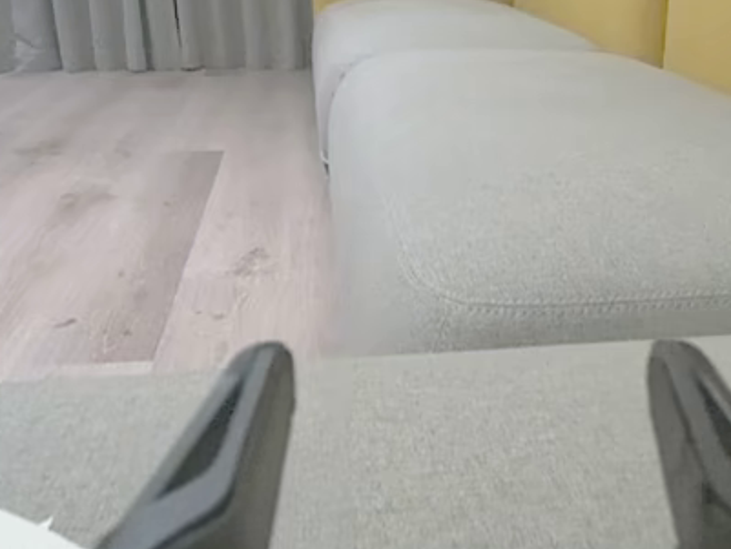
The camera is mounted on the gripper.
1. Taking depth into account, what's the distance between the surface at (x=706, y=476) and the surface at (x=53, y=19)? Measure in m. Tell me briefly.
I'd say 3.90 m.
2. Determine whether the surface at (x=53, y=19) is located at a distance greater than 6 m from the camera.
No
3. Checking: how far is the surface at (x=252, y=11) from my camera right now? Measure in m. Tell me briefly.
Estimated at 3.68 m.
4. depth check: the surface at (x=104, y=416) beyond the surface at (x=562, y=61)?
No
